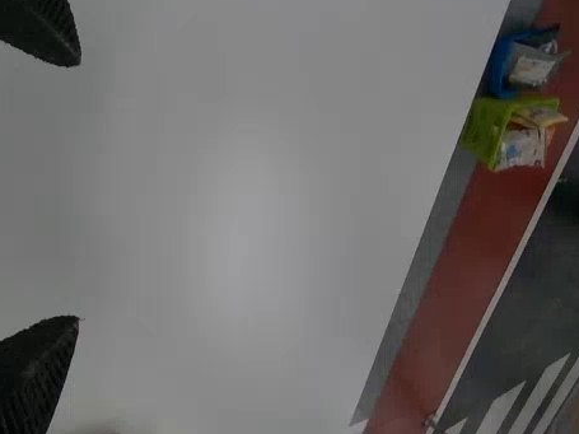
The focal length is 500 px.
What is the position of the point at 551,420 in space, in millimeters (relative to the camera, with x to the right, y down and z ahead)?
(3281, 2548, 6428)

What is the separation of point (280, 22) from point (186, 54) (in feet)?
0.220

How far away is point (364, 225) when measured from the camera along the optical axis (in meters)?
0.477

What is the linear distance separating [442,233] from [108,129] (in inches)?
88.89

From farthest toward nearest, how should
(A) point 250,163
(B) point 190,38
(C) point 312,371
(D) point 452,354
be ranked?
(D) point 452,354 → (C) point 312,371 → (A) point 250,163 → (B) point 190,38

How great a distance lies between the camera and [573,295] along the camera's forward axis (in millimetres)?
4264

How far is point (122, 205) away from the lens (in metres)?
0.313

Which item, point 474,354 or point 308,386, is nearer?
point 308,386

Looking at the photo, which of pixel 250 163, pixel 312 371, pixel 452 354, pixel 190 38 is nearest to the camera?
pixel 190 38

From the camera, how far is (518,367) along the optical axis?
4302 millimetres

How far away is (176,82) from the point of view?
11.51 inches

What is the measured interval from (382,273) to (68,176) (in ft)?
1.154

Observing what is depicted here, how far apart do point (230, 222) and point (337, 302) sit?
0.616 ft

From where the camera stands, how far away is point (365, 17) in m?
0.351

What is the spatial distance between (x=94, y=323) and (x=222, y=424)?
214 millimetres

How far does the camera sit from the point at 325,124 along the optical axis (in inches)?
15.00

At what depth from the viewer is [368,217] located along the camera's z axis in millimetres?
474

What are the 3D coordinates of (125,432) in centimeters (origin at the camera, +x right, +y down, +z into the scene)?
(-13.8, 18.1, 42.5)

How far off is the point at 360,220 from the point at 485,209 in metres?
2.253

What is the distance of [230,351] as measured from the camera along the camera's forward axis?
45.4 centimetres

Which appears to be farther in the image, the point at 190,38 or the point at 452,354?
the point at 452,354

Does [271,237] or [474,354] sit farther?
[474,354]

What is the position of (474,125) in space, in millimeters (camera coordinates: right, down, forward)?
(718, -358, 1943)
